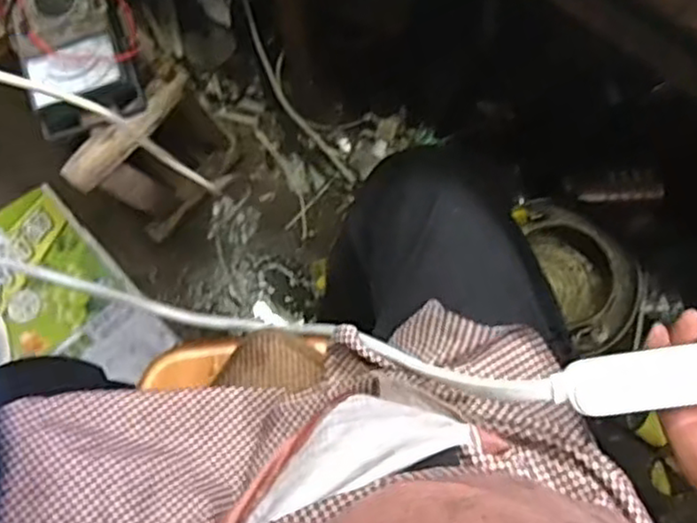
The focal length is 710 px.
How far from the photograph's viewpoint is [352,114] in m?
1.178

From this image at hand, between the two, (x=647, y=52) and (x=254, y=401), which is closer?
(x=647, y=52)

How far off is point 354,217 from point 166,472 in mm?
282

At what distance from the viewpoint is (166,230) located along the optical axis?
3.675 feet

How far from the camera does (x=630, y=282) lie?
97.3 centimetres

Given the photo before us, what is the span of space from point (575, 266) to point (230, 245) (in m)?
0.555

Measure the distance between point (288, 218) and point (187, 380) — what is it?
0.523 meters

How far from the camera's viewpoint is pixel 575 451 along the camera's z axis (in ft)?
1.644

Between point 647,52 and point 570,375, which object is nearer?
point 570,375

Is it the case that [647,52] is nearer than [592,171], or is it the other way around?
[647,52]

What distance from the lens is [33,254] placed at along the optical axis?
1.149m

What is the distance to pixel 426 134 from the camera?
3.817 feet

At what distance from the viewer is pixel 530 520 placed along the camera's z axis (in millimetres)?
372

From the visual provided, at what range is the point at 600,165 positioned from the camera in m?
1.057

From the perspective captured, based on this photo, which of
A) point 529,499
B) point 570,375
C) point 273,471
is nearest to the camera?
point 529,499

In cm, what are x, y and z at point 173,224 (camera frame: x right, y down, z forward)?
(-27.5, -6.0, 112.0)

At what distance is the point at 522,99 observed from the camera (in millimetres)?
1065

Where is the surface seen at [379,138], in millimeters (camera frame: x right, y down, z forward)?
(50, -195, 1102)

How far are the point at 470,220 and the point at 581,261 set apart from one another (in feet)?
1.940

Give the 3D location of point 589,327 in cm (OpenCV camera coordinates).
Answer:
(33.8, 9.0, 99.1)

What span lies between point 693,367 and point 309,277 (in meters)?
0.740

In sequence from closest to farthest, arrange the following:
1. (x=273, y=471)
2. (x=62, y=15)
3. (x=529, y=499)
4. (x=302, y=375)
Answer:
(x=529, y=499)
(x=273, y=471)
(x=302, y=375)
(x=62, y=15)

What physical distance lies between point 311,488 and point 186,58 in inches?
35.60
